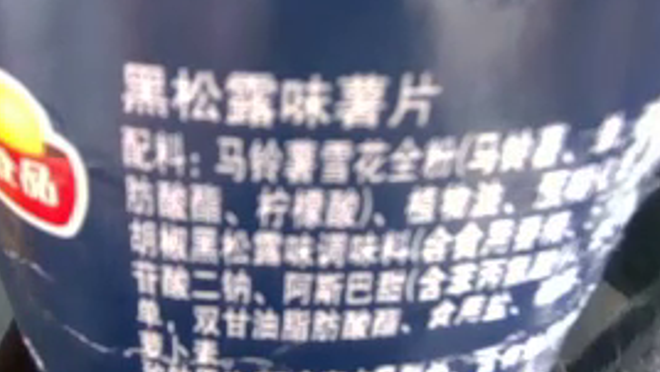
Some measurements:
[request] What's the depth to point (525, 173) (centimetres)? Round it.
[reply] That's 5 centimetres.
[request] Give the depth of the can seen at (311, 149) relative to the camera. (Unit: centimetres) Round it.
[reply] I'd estimate 4 centimetres.
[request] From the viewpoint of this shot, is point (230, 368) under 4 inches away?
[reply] yep
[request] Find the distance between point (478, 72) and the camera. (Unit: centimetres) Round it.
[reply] It's 4 centimetres away.
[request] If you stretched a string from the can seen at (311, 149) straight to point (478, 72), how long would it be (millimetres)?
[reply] Best guess: 9 millimetres.
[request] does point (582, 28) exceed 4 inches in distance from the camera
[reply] nope
